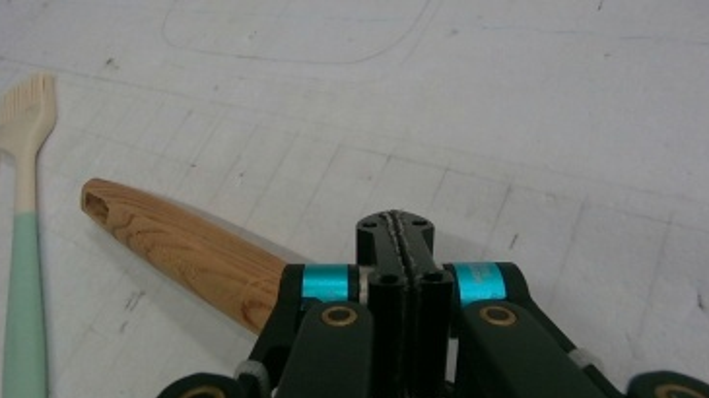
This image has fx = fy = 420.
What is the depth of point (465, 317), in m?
0.069
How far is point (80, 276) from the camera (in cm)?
16.2
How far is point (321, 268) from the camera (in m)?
0.086
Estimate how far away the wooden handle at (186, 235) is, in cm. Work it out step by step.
Real size ≈ 2.2 cm
Edge pixels: (163, 271), (199, 216)
Size in the image = √((199 - 163)² + (271 - 216)²) = 66 px
Depth = focal length × real size / size in the image = 420 × 2.2 / 66 = 14.0 cm
